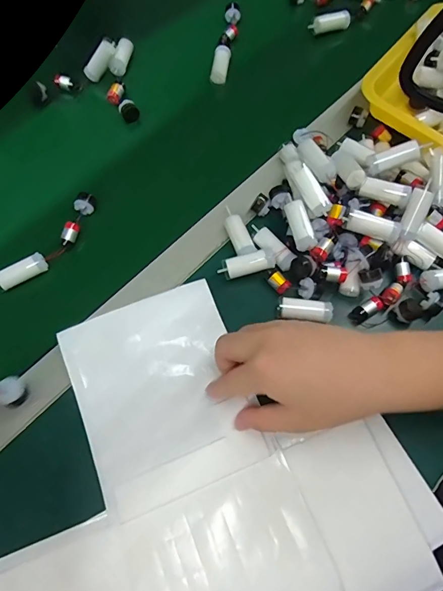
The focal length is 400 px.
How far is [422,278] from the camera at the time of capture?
15.76 inches

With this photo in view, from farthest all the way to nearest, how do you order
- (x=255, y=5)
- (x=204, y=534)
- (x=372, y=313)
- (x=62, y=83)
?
(x=255, y=5), (x=62, y=83), (x=372, y=313), (x=204, y=534)

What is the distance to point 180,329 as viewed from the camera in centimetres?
39.0

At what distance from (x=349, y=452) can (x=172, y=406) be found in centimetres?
16.3

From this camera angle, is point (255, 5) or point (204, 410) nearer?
point (204, 410)

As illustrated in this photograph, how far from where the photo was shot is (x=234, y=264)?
39.7cm

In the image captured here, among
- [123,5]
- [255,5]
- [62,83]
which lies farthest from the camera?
[123,5]

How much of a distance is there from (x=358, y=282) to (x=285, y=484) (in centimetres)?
19.8

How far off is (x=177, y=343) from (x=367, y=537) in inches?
9.05

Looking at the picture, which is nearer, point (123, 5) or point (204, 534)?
point (204, 534)

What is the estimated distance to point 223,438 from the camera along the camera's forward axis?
0.357 metres

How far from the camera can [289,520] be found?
13.01 inches

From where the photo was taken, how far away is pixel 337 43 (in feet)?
2.007

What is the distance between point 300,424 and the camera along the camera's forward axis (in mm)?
303

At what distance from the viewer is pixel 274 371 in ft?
0.962

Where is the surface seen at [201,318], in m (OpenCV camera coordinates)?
(-0.020, 0.023, 0.393)

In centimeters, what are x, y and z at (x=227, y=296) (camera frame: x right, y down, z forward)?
(0.6, 0.1, 40.0)

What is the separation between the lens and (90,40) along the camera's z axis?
70.0 cm

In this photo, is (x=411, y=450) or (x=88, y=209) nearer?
(x=411, y=450)

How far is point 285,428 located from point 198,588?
0.475 feet

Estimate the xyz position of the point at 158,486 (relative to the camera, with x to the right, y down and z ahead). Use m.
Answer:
(-0.055, 0.166, 0.346)

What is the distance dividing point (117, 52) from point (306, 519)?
58.2 centimetres

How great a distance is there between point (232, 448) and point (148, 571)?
11.5 cm
